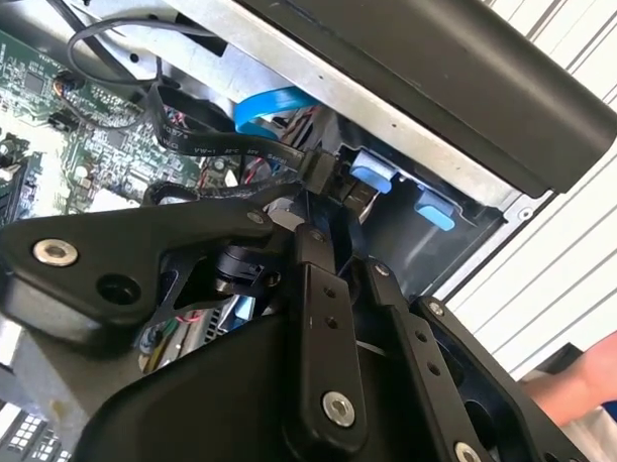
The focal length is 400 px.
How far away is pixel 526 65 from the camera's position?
0.410 ft

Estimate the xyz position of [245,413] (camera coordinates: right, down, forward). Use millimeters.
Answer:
(-10, 30, 66)

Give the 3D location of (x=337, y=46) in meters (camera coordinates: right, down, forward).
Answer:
(0.009, -0.055, 0.118)

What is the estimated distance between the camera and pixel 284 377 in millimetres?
74

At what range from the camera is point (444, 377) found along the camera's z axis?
0.085 m

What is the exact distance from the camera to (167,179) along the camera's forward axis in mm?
304

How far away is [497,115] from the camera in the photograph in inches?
5.04

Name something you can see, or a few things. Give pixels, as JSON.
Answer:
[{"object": "flat black wire", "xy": [232, 145]}]

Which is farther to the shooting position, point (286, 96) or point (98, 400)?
point (286, 96)

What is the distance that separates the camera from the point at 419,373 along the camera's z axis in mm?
81

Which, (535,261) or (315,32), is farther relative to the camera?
(535,261)

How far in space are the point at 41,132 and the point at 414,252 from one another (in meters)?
0.273

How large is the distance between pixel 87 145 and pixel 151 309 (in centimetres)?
27.0

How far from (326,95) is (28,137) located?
26.7 cm

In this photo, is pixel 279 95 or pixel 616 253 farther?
pixel 616 253

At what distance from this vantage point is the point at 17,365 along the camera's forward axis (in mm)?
67

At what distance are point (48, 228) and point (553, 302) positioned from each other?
1.411ft

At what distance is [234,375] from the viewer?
0.071 metres
